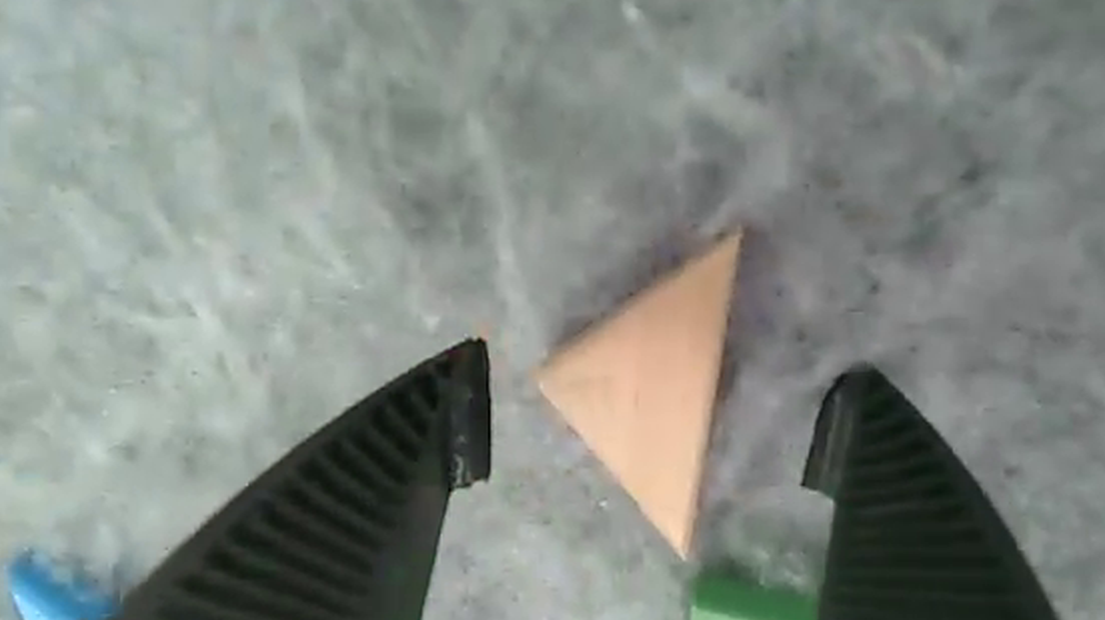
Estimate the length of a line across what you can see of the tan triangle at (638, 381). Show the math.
Actual size: about 2.5 cm
Edge pixels: (542, 366), (716, 394)
Size in pixels = sqrt((716 - 542)^2 + (394 - 366)^2) = 176 px
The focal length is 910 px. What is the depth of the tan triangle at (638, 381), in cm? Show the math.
Depth = focal length * actual size / size in pixels = 910 * 2.5 / 176 = 12.9 cm
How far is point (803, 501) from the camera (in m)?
0.132
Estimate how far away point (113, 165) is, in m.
0.146
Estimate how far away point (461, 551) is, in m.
0.150
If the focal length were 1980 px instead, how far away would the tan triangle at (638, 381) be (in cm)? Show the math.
Depth = focal length * actual size / size in pixels = 1980 * 2.5 / 176 = 28.1 cm
